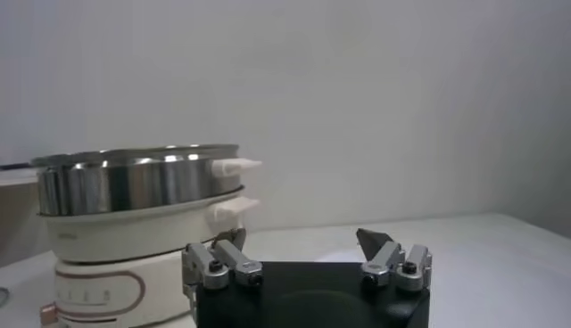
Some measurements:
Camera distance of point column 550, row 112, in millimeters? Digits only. 680
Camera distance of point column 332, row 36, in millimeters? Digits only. 732
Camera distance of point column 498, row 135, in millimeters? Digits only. 701
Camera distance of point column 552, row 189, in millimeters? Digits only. 695
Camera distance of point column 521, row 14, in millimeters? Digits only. 667
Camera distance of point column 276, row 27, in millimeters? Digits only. 750
